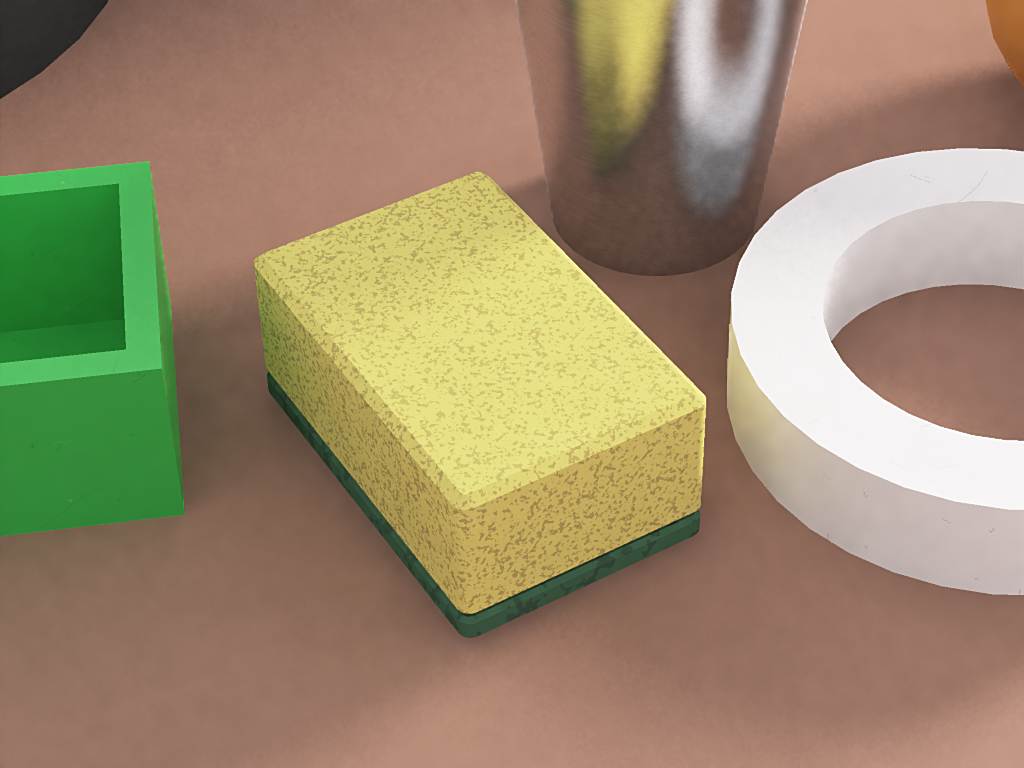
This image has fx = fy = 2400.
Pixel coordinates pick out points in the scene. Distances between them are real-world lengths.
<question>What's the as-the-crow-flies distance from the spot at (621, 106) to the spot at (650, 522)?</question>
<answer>Roughly 3.7 inches.</answer>
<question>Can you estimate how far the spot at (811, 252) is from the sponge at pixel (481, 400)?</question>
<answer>3.7 inches or so.</answer>
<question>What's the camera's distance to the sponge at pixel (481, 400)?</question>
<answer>18.2 inches or so.</answer>
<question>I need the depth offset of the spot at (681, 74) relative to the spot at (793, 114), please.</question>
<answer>That's about -3.6 inches.</answer>
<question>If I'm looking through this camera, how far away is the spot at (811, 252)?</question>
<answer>It's roughly 20.3 inches from the lens.</answer>
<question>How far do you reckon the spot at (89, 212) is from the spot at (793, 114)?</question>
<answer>Roughly 7.1 inches in a straight line.</answer>
